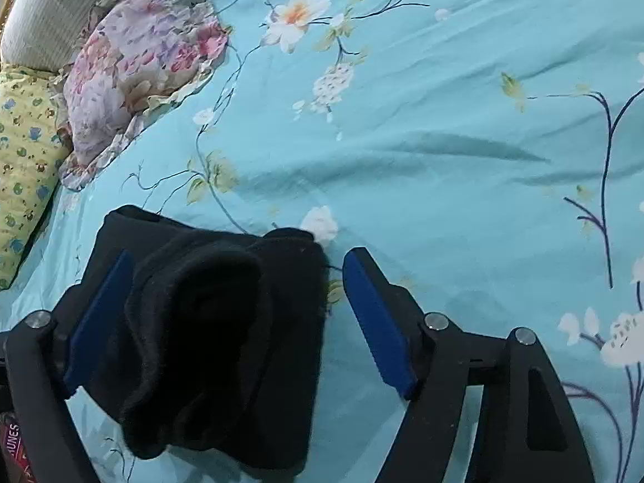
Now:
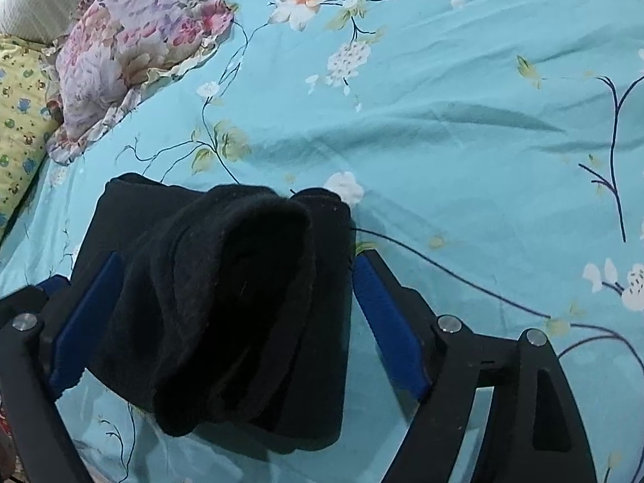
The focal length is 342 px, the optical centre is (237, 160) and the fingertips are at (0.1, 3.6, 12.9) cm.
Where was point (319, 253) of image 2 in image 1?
[282, 296]
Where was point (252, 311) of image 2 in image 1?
[216, 349]
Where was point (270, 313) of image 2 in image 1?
[231, 353]
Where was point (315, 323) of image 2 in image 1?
[279, 360]
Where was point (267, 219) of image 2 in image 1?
[218, 270]
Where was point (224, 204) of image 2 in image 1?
[185, 252]
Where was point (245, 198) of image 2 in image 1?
[203, 247]
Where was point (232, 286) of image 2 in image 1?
[193, 328]
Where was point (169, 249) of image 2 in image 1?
[137, 292]
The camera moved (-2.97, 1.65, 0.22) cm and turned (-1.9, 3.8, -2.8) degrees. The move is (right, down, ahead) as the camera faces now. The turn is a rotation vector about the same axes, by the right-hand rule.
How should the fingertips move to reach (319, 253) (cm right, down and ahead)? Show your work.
Match in image 1: (282, 296)
Lens distortion: small
Corrected for the turn = (282, 296) rotated by (1.9, -3.8, 2.8) degrees = (252, 284)
Shift in x = 252 - 319 = -67 px
Pixels from centre = 252 - 237 = 15 px
Depth = (focal length * move right - pixels from centre * move ahead) / shift = (342 * (-2.97) - 15 * 0.22) / (-67) = (-1015.74 - 3.3) / (-67) = -1019.04 / (-67) = 15.2 cm
Right of the camera: about 3.9 cm
Down from the camera: about 4.3 cm
Offset = (right, down, depth) - fingertips = (3.9, 4.3, 15.2) - (0.1, 3.6, 12.9) = (3.8, 0.7, 2.3) cm
Would closing now pinch that exact spot? no
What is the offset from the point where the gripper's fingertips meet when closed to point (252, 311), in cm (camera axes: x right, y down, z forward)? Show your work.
Match in image 1: (216, 349)
Lens distortion: too large to triangulate
Depth by eye: about 13.5 cm
Right of the camera: about 0.7 cm
Down from the camera: about 6.4 cm
Offset = (right, down, depth) - fingertips = (0.7, 6.4, 13.5) - (0.1, 3.6, 12.9) = (0.6, 2.8, 0.6) cm
Would closing now pinch that exact spot? no
